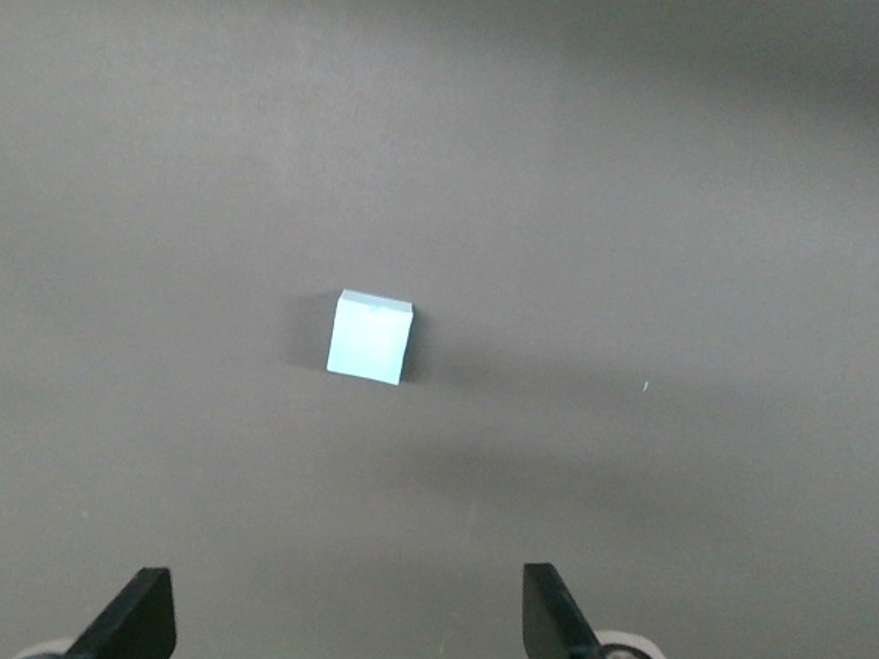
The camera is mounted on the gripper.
tool tip to the blue block at (x=372, y=328) (centimeters): 31.6
